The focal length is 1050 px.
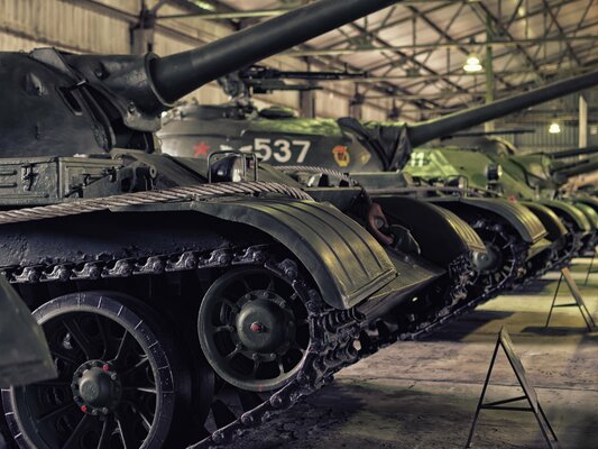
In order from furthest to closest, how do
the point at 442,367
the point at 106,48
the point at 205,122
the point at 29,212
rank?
the point at 106,48 > the point at 205,122 > the point at 442,367 > the point at 29,212

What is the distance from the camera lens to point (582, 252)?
16.4 metres

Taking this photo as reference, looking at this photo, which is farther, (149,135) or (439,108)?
(439,108)

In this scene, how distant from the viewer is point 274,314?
4746 millimetres

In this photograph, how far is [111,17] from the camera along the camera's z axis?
1963cm

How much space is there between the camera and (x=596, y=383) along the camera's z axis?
7522mm

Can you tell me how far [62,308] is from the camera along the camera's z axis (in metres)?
5.04

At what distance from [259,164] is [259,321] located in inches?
81.0

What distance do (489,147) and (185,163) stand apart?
13469 mm

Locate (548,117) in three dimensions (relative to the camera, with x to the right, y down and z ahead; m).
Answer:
(10.27, -4.42, 43.16)

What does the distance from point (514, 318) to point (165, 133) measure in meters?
4.40

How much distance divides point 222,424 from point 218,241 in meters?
0.99

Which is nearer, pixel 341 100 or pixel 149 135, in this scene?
pixel 149 135

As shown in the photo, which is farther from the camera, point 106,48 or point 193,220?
point 106,48

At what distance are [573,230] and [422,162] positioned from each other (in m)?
2.95

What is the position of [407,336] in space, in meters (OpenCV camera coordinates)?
(0.77, 0.79, 7.45)

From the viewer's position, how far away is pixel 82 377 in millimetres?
4975

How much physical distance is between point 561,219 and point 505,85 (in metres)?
28.4

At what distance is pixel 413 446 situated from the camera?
226 inches

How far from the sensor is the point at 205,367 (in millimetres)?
5146

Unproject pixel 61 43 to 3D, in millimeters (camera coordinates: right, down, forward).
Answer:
(-4096, -3120, 18042)

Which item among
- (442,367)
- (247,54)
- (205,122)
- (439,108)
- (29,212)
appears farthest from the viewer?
(439,108)

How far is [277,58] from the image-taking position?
26205 mm
